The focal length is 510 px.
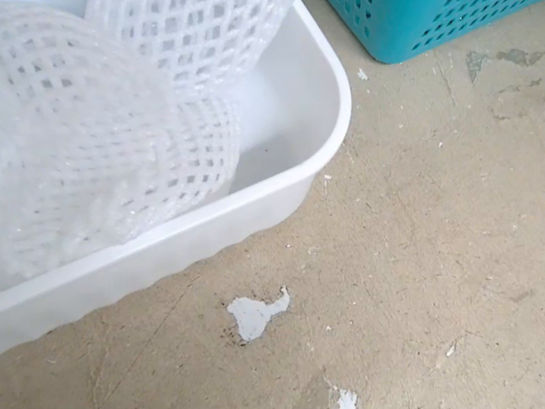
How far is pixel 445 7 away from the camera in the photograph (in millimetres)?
290

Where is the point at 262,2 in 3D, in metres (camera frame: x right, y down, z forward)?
(-0.002, -0.083, 0.235)

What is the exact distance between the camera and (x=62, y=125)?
19.8 centimetres

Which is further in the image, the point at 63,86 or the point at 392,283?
the point at 392,283

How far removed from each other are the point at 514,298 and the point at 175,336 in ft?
0.585

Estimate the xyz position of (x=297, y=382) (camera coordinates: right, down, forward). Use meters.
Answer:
(0.013, 0.078, 0.236)

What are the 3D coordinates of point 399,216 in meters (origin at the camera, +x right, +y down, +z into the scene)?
(0.074, 0.006, 0.282)

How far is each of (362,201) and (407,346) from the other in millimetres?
80

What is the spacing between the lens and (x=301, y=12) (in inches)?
10.02

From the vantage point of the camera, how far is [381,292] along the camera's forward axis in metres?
0.260

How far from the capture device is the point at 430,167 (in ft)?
0.982

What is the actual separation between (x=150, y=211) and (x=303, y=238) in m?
0.098

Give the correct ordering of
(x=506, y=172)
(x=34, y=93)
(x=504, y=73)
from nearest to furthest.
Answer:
1. (x=34, y=93)
2. (x=506, y=172)
3. (x=504, y=73)

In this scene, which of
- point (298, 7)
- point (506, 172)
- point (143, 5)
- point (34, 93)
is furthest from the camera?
point (506, 172)

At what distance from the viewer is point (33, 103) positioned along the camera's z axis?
19.5 centimetres

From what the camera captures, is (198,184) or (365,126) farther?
(365,126)

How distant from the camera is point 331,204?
11.11 inches

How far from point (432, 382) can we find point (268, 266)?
9.9cm

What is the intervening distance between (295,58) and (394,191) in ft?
0.290

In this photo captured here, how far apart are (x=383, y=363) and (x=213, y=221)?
0.355 ft

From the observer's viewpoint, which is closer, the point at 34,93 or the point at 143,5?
the point at 34,93

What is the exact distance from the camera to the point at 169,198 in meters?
0.199

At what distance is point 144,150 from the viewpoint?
205mm
